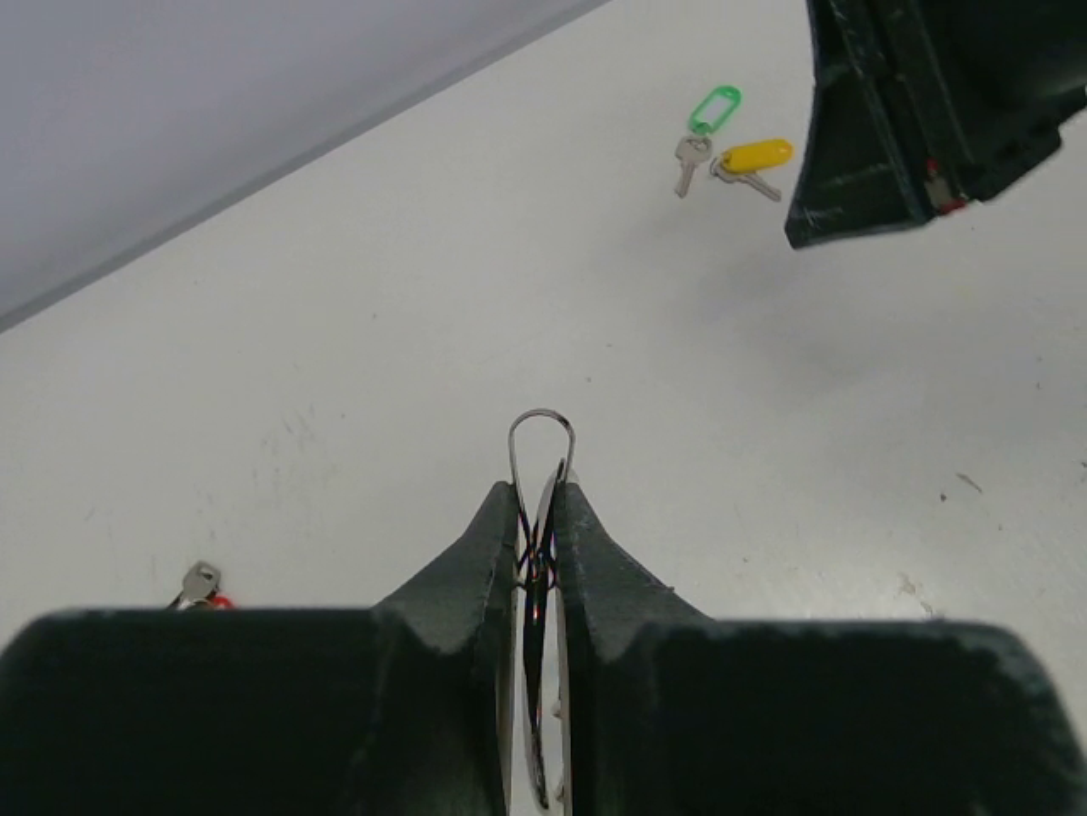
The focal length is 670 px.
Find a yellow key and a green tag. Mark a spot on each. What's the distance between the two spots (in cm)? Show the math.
Yellow key: at (768, 153), depth ≈ 46.2 cm
Green tag: at (719, 106), depth ≈ 48.9 cm
Offset in the image plane ≈ 5.3 cm
Depth offset = 48.9 - 46.2 = 2.7 cm
Straight-line distance = √(offset in the image plane² + depth offset²) = √(5.3² + 2.7²) = 5.9 cm
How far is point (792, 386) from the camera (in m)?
0.399
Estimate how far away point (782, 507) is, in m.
0.374
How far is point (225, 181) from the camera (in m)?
0.569
